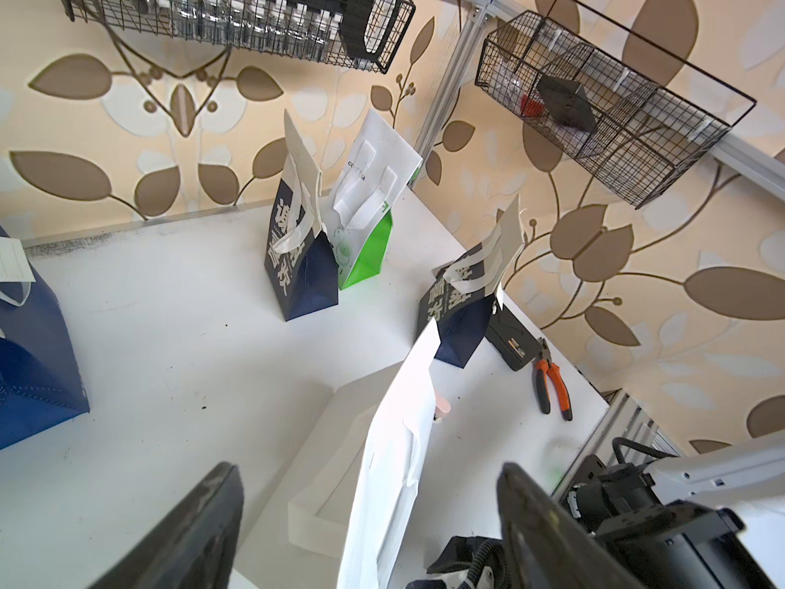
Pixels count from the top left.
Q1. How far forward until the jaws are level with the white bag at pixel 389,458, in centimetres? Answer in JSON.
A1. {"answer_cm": 13.5}

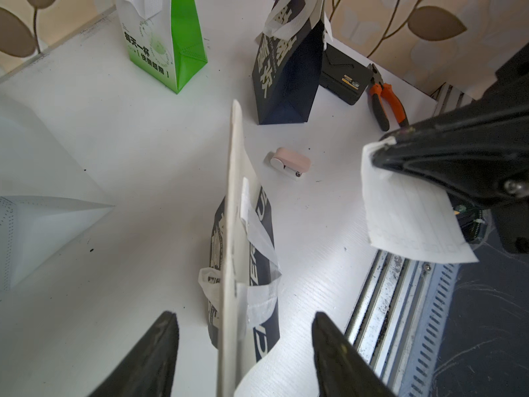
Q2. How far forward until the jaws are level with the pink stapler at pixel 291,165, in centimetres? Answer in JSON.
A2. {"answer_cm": 29.4}

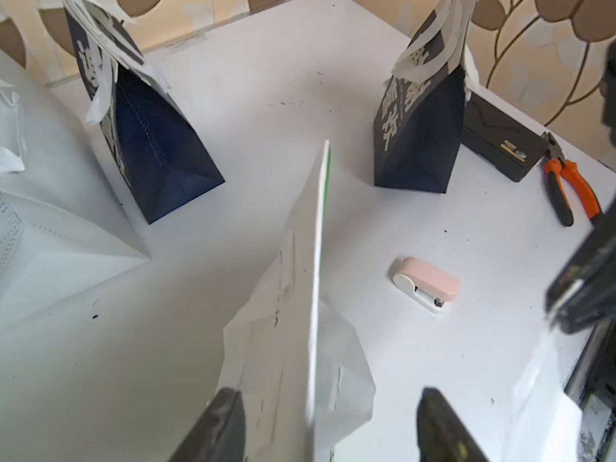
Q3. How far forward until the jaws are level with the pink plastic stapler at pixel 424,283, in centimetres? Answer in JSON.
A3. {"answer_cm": 25.2}

